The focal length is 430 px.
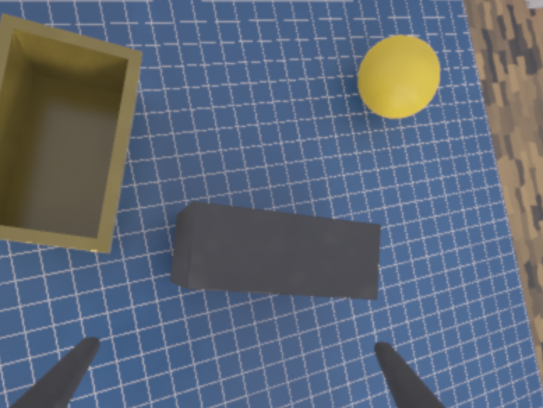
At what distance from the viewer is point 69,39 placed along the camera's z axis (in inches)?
8.36

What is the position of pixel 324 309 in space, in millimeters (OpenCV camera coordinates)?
(37, 75, 301)

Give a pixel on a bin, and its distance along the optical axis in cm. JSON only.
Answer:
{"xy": [50, 139], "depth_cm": 25.2}

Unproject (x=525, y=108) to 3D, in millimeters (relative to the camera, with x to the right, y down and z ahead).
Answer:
(723, -270, 1243)

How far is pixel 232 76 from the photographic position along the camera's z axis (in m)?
0.299

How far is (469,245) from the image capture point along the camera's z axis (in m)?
0.351

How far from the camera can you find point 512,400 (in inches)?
13.71

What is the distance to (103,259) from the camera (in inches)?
10.10

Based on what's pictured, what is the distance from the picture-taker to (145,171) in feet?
0.890

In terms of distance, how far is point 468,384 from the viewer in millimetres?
335

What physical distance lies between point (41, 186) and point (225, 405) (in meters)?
0.175

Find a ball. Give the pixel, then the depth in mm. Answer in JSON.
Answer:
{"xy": [398, 76], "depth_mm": 285}

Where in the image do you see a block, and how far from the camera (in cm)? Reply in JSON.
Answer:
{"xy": [274, 253], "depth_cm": 22.3}

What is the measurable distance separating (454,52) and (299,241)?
24.6 cm

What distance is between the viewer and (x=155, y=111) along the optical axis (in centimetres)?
27.8
